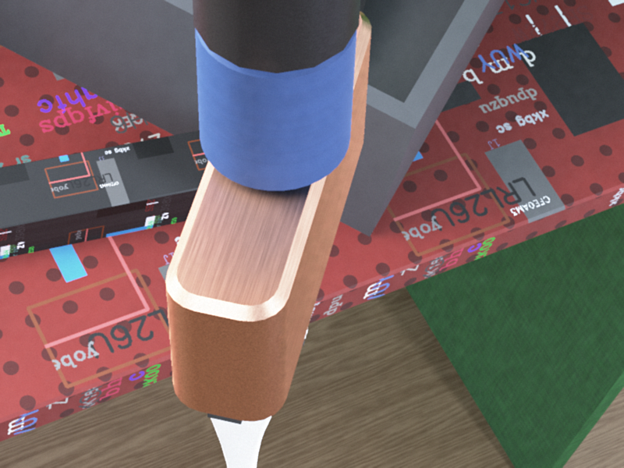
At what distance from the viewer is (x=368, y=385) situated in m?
1.781

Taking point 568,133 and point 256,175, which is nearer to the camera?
point 256,175

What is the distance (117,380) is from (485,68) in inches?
14.07

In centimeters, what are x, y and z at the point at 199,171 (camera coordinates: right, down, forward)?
(-6.9, -3.8, 105.7)

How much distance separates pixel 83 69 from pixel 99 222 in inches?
4.61

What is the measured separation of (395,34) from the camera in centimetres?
119.0

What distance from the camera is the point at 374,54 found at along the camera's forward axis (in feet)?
3.862

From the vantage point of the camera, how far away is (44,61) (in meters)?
1.115

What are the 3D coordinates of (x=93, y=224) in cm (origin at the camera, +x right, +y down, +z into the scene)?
(-13.2, -0.6, 104.3)

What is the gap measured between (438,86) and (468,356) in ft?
2.592

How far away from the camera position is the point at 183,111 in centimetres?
108.9

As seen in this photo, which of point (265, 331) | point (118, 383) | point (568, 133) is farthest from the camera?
point (568, 133)

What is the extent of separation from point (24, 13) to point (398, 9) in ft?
0.884

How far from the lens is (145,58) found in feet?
3.497

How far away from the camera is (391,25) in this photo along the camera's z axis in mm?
1194

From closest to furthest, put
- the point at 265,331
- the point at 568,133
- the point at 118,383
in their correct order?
the point at 265,331
the point at 118,383
the point at 568,133

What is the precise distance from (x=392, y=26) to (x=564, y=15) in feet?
0.434

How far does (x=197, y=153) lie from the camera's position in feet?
3.491

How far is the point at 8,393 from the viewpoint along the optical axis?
994 mm

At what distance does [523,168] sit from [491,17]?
108mm

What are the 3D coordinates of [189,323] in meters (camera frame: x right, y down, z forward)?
(-0.035, 0.026, 0.500)

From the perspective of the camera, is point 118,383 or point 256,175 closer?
point 256,175
